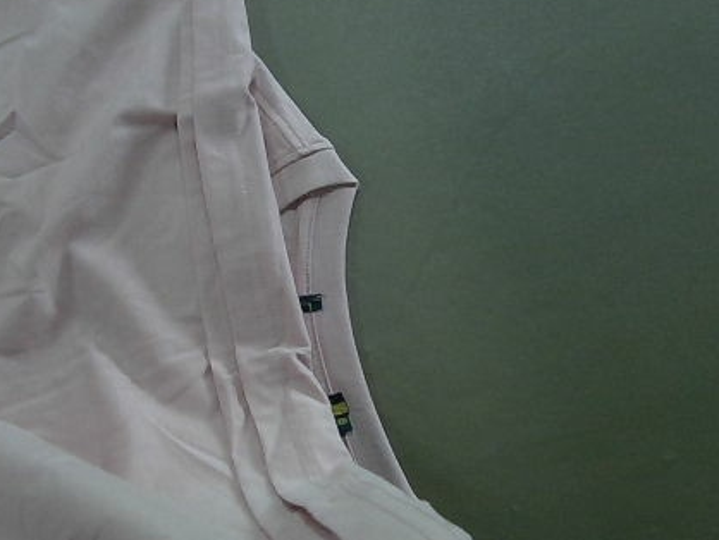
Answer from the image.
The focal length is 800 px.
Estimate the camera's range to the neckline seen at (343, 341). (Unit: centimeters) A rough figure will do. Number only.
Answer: 35
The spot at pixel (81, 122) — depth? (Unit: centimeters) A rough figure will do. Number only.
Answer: 38
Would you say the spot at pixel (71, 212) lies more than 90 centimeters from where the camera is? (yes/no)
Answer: no
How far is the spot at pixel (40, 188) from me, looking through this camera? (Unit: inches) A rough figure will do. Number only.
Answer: 14
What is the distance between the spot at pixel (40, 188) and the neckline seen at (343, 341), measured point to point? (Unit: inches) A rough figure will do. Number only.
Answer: 6
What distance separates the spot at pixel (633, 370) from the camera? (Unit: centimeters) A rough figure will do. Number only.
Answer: 34
